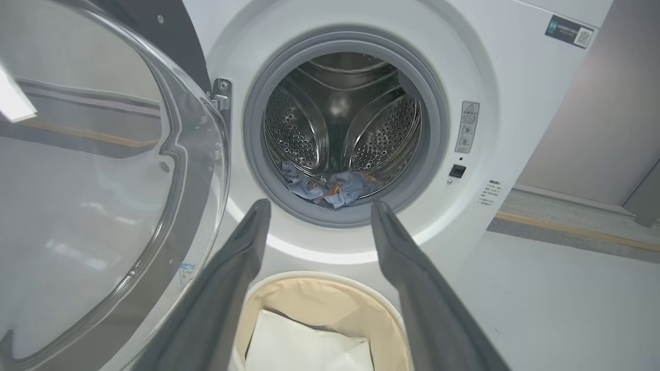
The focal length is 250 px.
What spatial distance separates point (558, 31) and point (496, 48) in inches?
3.29

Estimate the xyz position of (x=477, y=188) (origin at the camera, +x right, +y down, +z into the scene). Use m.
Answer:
(0.256, 0.013, 0.429)

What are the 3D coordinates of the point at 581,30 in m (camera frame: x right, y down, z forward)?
(0.338, -0.201, 0.314)

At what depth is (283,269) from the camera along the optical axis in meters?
0.537

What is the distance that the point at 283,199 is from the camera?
0.486 m

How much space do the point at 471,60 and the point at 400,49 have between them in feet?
0.335

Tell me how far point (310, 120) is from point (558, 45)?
57.7 cm

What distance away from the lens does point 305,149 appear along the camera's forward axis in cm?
81.4

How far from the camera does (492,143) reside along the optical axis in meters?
0.394

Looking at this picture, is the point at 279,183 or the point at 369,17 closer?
the point at 369,17

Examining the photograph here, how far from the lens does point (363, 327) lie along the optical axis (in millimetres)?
547

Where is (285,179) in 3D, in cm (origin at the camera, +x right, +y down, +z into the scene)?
(-8.7, -0.2, 53.3)

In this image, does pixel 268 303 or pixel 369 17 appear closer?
pixel 369 17

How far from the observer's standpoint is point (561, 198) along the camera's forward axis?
1372mm

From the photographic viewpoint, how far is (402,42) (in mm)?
348

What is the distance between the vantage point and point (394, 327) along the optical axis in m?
0.465

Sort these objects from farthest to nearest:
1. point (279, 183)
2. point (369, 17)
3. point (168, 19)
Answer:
point (279, 183) → point (369, 17) → point (168, 19)

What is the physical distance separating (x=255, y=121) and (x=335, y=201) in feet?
0.767

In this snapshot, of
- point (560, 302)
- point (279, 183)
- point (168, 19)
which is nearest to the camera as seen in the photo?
point (168, 19)

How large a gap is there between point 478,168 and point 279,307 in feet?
1.532

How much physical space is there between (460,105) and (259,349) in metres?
0.544

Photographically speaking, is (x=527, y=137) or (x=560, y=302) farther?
(x=560, y=302)

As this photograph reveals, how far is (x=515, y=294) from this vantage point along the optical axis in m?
0.852
